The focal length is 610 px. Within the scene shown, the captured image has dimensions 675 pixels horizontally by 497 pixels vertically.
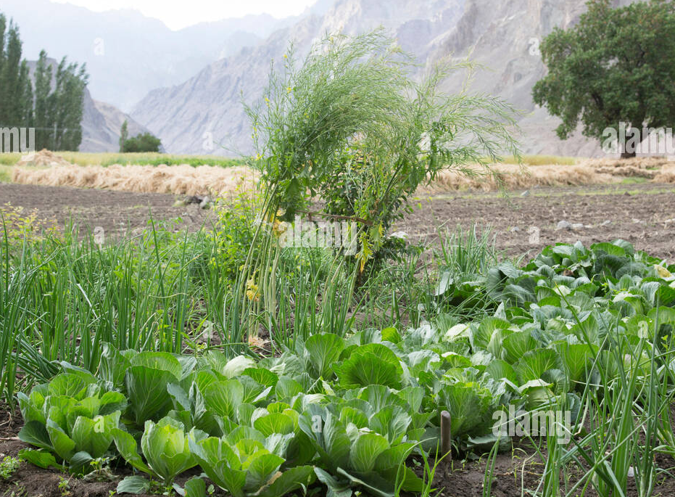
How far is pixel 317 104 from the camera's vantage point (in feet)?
10.5

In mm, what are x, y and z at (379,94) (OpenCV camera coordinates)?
(220, -809, 3270)

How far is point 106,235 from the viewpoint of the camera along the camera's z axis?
7097 millimetres

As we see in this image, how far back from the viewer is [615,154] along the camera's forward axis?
1987 inches

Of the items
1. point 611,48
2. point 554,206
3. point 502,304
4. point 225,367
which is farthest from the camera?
point 611,48

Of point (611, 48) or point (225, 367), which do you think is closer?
point (225, 367)

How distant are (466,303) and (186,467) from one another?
92.8 inches

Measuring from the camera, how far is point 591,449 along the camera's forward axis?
172cm

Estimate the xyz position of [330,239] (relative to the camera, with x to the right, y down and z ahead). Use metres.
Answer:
(-0.04, -0.06, 4.04)

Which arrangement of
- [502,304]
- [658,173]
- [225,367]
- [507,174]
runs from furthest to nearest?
1. [658,173]
2. [507,174]
3. [502,304]
4. [225,367]

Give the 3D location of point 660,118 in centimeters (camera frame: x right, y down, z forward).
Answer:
(1573, -630, 3060)

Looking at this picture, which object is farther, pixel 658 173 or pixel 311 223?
pixel 658 173

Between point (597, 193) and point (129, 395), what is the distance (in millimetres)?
14651

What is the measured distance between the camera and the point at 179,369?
204cm

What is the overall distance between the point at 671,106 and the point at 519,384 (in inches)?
1307

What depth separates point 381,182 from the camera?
12.7ft

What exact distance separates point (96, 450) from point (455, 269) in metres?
2.74

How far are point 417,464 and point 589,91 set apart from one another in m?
32.7

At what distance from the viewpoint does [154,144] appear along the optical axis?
4900cm

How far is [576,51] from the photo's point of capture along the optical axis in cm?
3116

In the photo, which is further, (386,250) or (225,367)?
(386,250)

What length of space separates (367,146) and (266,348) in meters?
1.44

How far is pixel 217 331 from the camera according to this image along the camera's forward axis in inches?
121
